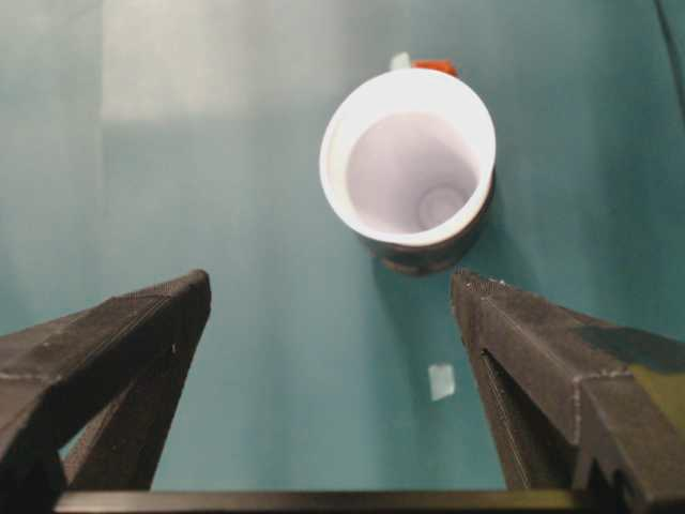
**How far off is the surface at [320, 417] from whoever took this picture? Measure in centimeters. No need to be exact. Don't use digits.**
thirty-five centimetres

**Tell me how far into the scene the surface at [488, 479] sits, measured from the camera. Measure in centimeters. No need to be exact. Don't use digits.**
thirty-four centimetres

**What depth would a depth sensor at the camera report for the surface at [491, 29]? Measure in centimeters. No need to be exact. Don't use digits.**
forty centimetres

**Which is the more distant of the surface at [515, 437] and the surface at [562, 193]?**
the surface at [562, 193]

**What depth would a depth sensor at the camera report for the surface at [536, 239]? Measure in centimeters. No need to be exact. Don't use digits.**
thirty-six centimetres

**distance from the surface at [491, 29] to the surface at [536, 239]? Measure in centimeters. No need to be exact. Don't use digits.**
thirteen centimetres

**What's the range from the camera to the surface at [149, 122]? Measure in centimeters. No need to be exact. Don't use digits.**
forty centimetres

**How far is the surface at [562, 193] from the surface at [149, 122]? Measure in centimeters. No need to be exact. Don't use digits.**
twenty-five centimetres

